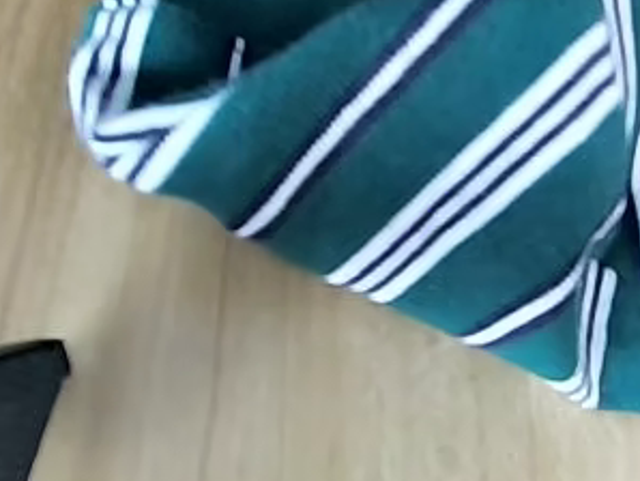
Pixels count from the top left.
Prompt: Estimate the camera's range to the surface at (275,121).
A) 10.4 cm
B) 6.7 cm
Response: A

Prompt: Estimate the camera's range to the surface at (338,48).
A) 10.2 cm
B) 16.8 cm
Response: A

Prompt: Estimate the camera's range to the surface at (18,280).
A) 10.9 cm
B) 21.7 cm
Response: A

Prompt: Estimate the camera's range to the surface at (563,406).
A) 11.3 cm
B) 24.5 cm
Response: A

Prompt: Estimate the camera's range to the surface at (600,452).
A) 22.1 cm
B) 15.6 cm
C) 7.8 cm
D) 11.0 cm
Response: D

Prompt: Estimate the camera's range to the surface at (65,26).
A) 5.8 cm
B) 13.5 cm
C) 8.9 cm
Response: B

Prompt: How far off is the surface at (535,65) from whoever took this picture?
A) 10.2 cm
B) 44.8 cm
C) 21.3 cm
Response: A

